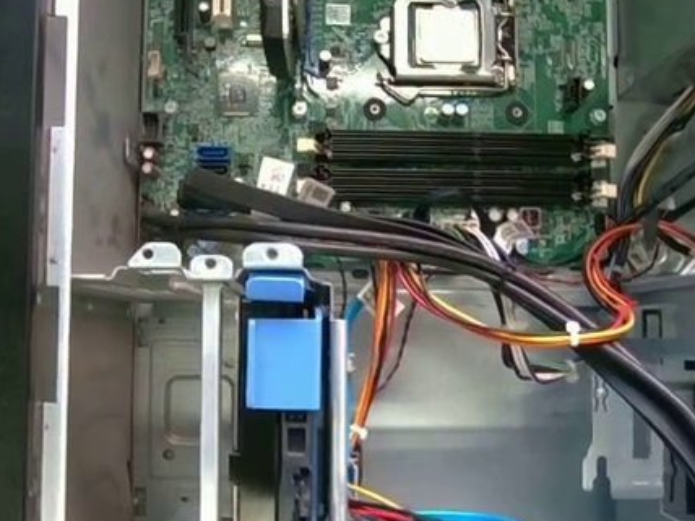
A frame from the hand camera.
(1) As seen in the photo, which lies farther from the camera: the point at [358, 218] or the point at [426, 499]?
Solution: point at [426, 499]
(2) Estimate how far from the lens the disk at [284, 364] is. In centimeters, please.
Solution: 18.4
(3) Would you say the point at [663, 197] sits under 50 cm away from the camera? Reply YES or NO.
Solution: YES
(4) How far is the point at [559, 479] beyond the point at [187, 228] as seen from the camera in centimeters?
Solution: 5.9
